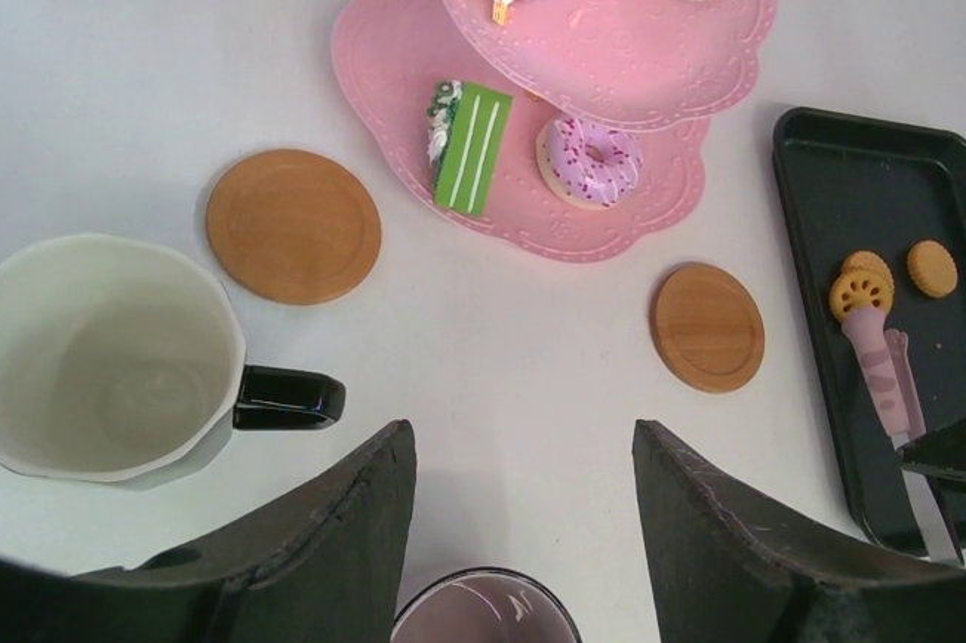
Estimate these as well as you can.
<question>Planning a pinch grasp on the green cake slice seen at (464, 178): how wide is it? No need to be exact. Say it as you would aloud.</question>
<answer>Three centimetres.</answer>
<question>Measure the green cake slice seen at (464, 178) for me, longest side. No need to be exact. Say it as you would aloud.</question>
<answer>Seven centimetres.</answer>
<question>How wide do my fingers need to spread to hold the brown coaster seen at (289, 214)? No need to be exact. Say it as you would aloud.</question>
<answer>Nine centimetres.</answer>
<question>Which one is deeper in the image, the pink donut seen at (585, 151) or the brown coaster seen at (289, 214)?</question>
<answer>The pink donut.</answer>
